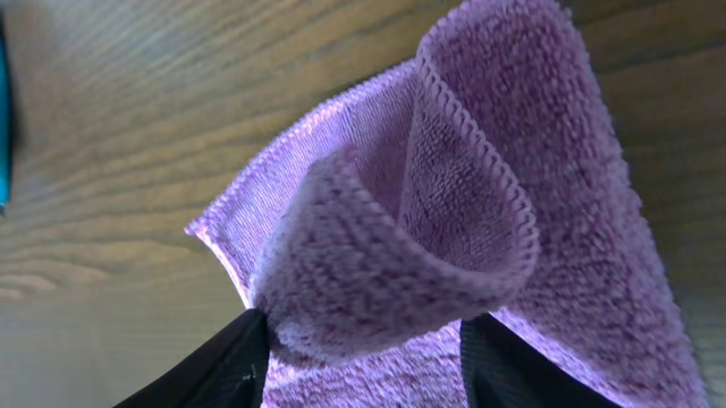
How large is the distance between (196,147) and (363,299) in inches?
5.27

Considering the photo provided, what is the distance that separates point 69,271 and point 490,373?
28.9 centimetres

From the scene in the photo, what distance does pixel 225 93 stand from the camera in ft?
0.529

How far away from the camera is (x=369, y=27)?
12.5 centimetres

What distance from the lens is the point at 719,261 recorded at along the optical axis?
0.090m

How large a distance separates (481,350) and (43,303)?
336mm

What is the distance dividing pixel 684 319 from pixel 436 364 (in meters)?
0.072

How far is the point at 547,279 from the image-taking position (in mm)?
101

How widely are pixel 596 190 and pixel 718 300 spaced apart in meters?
0.041

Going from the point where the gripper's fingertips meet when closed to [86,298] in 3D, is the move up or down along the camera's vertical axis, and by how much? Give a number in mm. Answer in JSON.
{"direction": "down", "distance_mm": 30}

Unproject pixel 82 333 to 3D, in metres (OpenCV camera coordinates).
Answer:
(-0.194, 0.092, 0.255)

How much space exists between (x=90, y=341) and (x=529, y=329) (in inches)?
11.11

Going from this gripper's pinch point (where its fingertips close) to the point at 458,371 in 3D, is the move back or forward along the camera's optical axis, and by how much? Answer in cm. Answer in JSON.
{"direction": "forward", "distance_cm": 2.9}

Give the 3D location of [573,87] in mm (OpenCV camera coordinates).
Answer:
(52, -28, 90)

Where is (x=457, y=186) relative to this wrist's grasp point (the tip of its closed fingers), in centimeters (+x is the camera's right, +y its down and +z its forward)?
(2.5, -3.9, 0.0)

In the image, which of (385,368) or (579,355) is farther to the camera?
(385,368)

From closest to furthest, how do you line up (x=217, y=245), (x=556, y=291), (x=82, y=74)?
1. (x=556, y=291)
2. (x=217, y=245)
3. (x=82, y=74)

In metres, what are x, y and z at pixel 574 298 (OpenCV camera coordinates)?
(0.058, 0.026, 0.098)

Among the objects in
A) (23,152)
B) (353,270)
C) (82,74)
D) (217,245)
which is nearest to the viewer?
(353,270)

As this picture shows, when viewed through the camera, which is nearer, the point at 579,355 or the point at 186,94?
the point at 579,355

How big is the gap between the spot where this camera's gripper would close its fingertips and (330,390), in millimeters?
69

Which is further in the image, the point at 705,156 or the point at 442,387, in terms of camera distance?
the point at 442,387

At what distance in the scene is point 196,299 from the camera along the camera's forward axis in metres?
0.190

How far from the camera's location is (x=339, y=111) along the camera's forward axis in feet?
0.428

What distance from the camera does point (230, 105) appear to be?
16.1 centimetres

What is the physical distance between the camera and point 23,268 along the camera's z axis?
0.288m

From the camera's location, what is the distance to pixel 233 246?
0.163 metres
